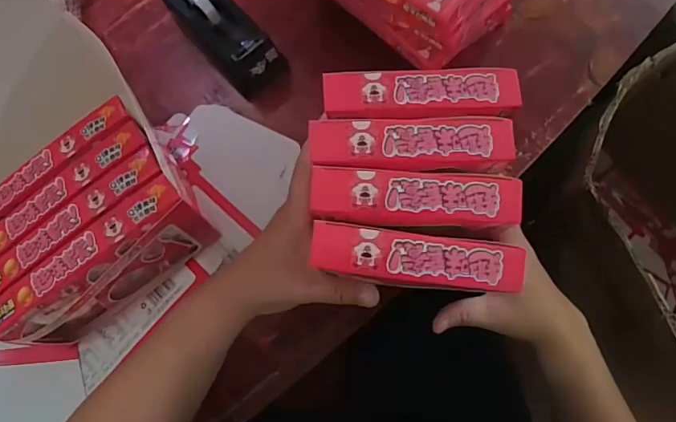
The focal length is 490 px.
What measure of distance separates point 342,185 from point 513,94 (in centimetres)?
12.0

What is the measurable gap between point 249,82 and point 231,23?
69 millimetres

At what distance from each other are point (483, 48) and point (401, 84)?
0.278 metres

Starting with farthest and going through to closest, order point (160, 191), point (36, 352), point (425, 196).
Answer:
point (36, 352), point (160, 191), point (425, 196)

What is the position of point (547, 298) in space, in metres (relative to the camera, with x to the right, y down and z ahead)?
(0.176, 0.073, 0.382)

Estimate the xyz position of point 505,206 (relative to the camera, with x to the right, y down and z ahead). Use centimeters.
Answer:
(9.6, -0.2, 27.2)

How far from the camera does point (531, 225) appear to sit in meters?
0.592

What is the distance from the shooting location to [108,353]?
0.439 meters

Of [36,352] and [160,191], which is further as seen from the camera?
[36,352]

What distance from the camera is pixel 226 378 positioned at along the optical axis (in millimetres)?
454

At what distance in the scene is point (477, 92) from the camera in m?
0.286

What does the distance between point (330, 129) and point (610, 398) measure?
0.322m

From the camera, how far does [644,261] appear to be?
0.963 metres

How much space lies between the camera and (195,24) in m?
0.491

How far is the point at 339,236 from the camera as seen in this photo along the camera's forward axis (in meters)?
0.270

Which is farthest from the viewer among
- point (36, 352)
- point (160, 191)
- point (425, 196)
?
point (36, 352)

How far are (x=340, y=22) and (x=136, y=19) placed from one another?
26.1cm

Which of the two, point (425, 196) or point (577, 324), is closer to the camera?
point (425, 196)

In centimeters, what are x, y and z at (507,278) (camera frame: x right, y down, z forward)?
(9.6, 3.8, 26.5)

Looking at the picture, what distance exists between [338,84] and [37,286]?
27.3cm

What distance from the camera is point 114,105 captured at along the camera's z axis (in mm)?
370

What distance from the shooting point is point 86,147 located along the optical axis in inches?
14.24
